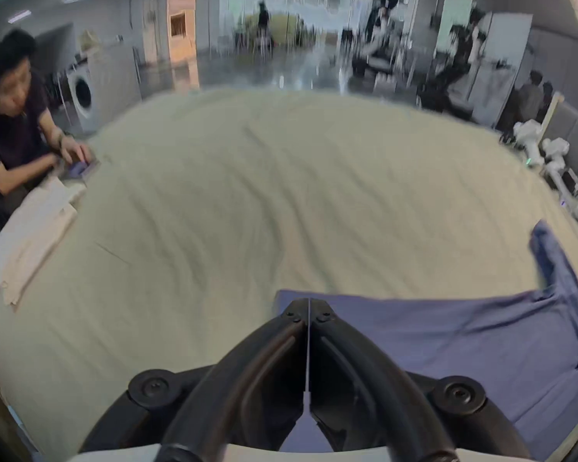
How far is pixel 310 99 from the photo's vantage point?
62.2 centimetres

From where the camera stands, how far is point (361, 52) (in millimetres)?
2648

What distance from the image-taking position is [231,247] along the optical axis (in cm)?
26.4

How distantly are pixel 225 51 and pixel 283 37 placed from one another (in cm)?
165.4

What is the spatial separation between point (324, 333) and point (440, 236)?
0.28 metres

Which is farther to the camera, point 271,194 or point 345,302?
point 271,194

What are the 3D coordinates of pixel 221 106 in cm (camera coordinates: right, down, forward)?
(-21.5, -37.2, 57.5)

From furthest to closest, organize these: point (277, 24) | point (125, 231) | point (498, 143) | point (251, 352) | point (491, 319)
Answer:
point (277, 24), point (498, 143), point (125, 231), point (491, 319), point (251, 352)

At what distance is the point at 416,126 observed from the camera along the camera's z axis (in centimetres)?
53.9

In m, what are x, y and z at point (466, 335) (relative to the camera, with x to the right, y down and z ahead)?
(0.198, 0.130, 0.179)

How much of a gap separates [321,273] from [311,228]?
0.216 ft

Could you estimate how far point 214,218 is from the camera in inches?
11.54

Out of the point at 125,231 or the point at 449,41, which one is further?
the point at 449,41

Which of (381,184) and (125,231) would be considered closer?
(125,231)

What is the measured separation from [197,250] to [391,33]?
13.341 feet

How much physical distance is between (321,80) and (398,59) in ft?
4.98

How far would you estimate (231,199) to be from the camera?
31.5 cm

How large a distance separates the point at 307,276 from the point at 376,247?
99mm

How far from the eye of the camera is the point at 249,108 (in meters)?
0.55

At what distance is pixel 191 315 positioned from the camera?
209 millimetres

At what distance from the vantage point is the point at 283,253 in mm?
260

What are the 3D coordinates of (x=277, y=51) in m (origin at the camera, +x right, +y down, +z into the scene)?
(-0.424, -4.630, 4.429)

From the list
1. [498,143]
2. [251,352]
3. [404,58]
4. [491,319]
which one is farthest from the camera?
[404,58]
